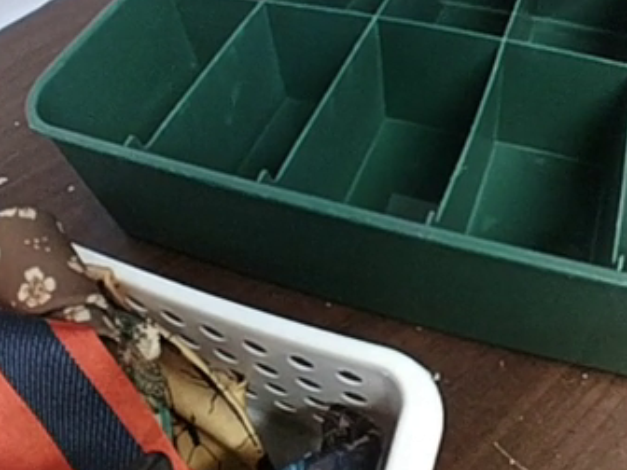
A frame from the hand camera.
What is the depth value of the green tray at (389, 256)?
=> ~0.203 m
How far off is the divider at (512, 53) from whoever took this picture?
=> ~0.252 m
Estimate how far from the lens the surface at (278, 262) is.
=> ~0.248 m
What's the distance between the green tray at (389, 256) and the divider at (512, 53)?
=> ~0.115 m
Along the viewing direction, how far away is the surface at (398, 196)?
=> ~0.296 m
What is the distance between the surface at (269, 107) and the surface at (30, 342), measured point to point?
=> ~0.203 m
